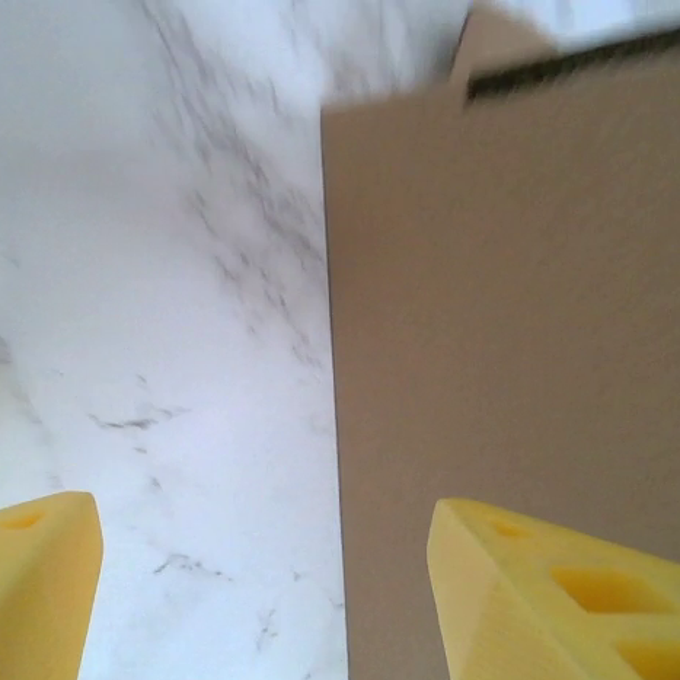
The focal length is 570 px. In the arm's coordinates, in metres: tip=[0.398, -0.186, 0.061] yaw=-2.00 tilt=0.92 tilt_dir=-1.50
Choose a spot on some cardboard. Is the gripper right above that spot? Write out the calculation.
Cardboard: pixel (530, 239)
Where the gripper would land: (102, 459)
Gap right in the image ≈ 0.072 m
Gap up in the image ≈ 0.050 m
Image right, in the arm's axes = (cos(yaw), sin(yaw)) = (cos(-2.00), sin(-2.00)) = (-0.416, -0.909)
Image up, in the arm's axes = (-sin(yaw), cos(yaw)) = (0.909, -0.416)
Move = gap right * image right + gap up * image up = 0.072 * (-0.416, -0.909) + 0.050 * (0.909, -0.416) = (0.015, -0.086) m
Target = tip + move = (0.398, -0.186) + (0.015, -0.086) = (0.413, -0.272) m
Distance to move = sqrt(0.015^2 + (-0.086)^2) = 0.087 m
Lined up (within 0.02 m)? 0.087 >= 0.02, so no
